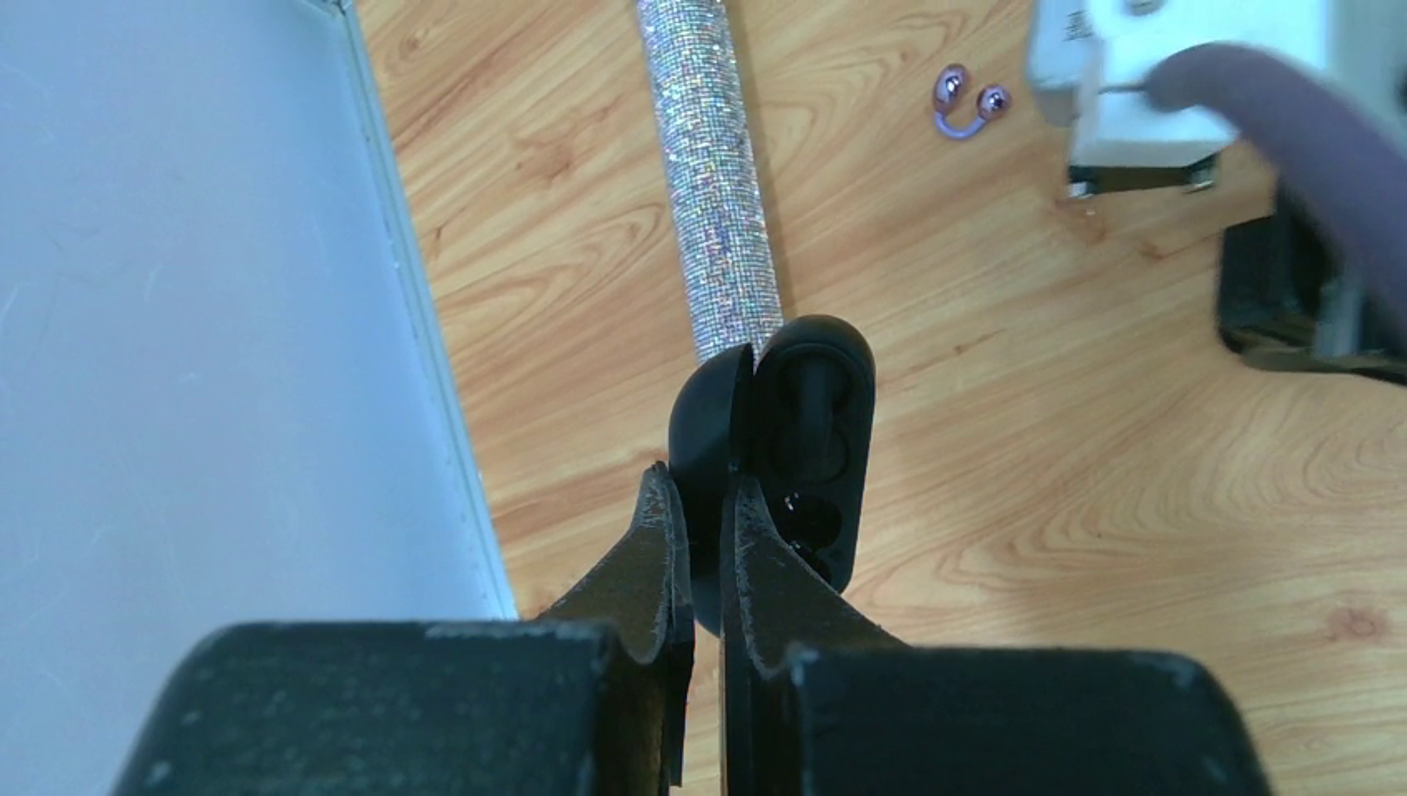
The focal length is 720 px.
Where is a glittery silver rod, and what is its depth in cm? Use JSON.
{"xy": [701, 115], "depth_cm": 30.7}
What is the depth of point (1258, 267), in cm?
14.9
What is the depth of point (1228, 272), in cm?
15.5
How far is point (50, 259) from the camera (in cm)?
31.5
